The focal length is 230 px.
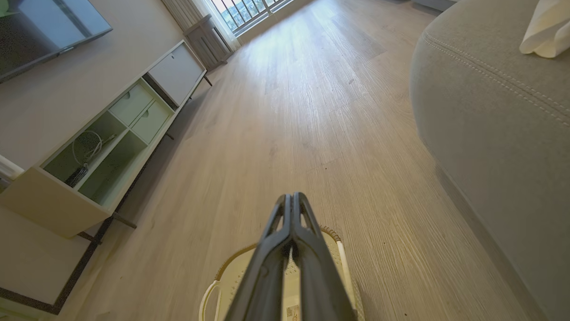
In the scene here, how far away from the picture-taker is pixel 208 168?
1297 millimetres

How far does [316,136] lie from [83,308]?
1302mm

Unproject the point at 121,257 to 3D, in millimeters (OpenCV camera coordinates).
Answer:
(-808, 479, 1147)

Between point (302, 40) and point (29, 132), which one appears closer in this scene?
point (29, 132)

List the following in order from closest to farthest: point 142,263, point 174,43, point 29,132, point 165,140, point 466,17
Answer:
1. point 466,17
2. point 142,263
3. point 29,132
4. point 165,140
5. point 174,43

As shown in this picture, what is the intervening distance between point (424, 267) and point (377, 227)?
13.1 centimetres

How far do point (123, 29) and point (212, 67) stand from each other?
1326 mm

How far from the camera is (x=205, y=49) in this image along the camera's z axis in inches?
132.19

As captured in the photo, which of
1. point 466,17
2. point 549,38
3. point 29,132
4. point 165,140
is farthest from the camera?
point 165,140

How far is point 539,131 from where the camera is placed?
188mm

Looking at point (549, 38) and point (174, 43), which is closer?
point (549, 38)

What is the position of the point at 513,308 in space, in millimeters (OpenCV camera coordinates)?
(369, 239, 346)

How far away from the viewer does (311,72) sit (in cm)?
146.2

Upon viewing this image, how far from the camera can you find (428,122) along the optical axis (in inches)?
15.90

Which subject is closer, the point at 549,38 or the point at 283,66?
the point at 549,38

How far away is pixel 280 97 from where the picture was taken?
1.437 m

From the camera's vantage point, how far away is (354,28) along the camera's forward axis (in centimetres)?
159.7

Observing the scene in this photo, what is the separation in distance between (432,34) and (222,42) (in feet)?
11.784

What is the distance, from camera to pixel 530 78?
0.205 meters

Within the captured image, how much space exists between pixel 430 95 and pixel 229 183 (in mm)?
888

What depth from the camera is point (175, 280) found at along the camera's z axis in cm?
82.5

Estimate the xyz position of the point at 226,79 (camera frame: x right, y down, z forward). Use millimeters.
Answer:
(-649, -891, 2593)

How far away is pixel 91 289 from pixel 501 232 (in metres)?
1.558
